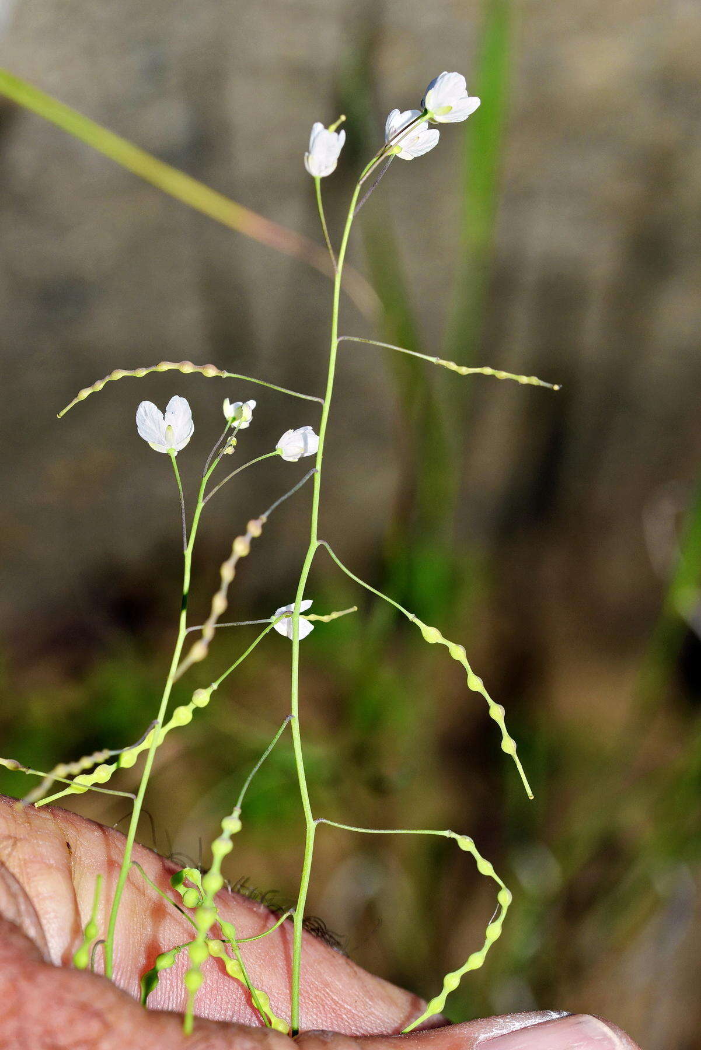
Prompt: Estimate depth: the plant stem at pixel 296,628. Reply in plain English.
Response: Looks like 12.8 cm.

